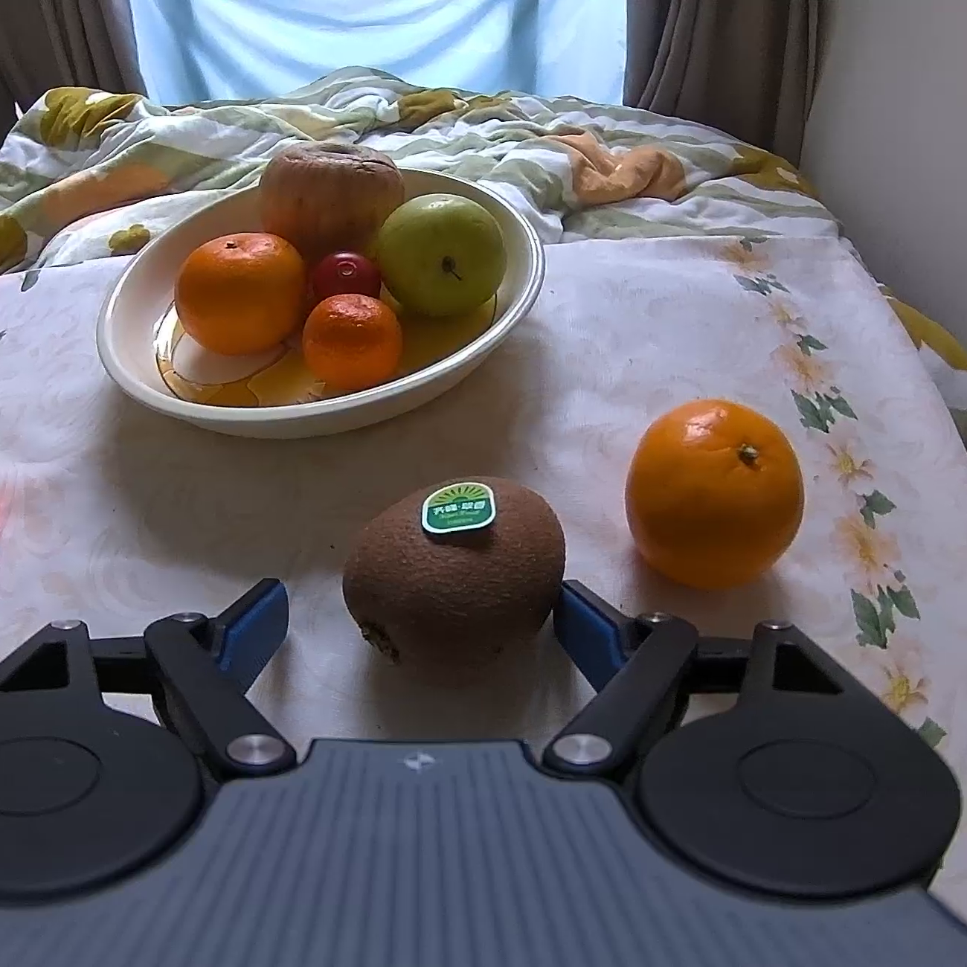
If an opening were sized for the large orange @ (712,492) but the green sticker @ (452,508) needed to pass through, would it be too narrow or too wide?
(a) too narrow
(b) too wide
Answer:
(b)
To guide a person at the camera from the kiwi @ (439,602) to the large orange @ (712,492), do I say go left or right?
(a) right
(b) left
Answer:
(a)
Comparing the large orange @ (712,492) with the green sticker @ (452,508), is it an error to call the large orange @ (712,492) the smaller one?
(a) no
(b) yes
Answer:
(b)
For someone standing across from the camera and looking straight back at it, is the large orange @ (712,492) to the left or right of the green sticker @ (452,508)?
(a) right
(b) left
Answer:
(b)
